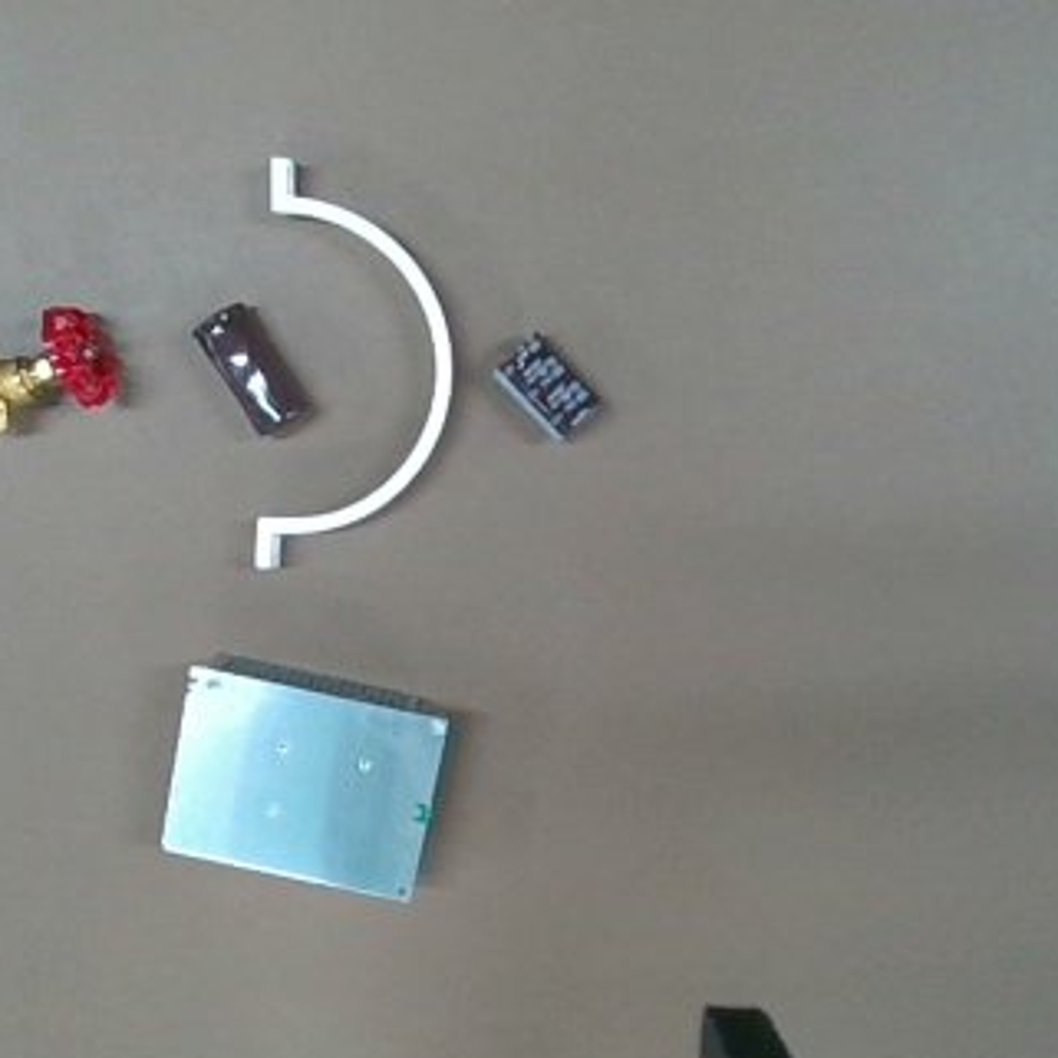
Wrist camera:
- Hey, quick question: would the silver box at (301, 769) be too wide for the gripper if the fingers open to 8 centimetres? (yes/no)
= Yes.
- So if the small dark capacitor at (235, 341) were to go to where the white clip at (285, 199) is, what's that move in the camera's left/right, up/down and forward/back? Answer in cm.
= right: 2, up: 7, back: 1
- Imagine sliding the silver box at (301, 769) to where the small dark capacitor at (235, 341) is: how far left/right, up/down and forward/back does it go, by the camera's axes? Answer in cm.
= left: 3, up: 21, back: 2
